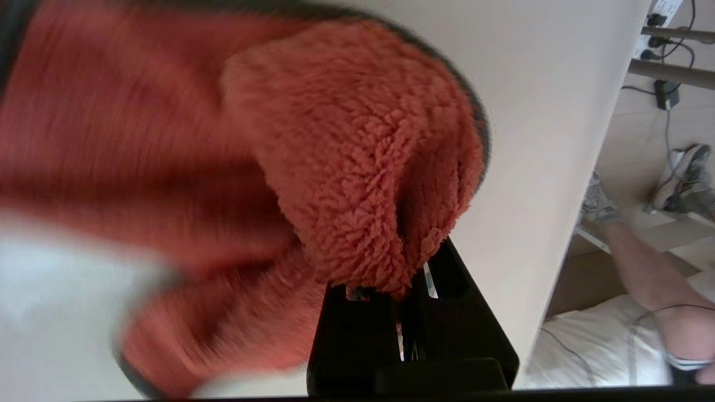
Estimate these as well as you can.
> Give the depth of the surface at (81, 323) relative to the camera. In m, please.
Maybe 0.149 m.
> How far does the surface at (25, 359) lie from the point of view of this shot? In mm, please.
I'd estimate 153 mm.
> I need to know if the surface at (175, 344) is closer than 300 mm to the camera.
Yes.
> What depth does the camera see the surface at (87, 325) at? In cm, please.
It's 15.0 cm away.
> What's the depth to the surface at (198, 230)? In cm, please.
I'd say 12.8 cm.
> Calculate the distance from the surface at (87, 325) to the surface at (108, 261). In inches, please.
It comes to 1.3 in.
